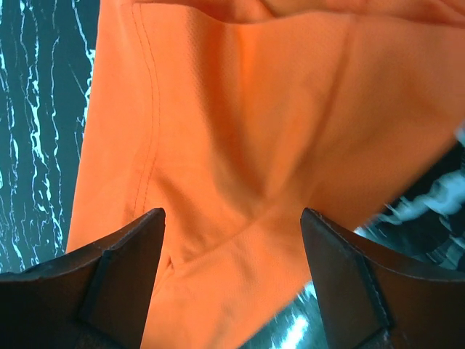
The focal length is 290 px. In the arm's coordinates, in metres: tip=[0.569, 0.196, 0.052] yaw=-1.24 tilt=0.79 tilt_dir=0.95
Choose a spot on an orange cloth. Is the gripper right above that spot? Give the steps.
Orange cloth: at (241, 113)
Where the gripper would land: (250, 203)
Offset right in the picture: about -0.006 m
Offset up in the picture: about 0.051 m
Picture right, in the arm's axes = (cos(yaw), sin(yaw)) = (cos(-1.24), sin(-1.24)) = (0.325, -0.946)
Picture up, in the arm's axes = (-sin(yaw), cos(yaw)) = (0.946, 0.325)
Move = offset right * picture right + offset up * picture up = -0.006 * (0.325, -0.946) + 0.051 * (0.946, 0.325) = (0.046, 0.022) m
New position = tip + move = (0.569, 0.196) + (0.046, 0.022) = (0.615, 0.218) m
Length of the move = sqrt(0.046^2 + 0.022^2) = 0.051 m
Lined up (within 0.02 m)? 0.051 >= 0.02, so no
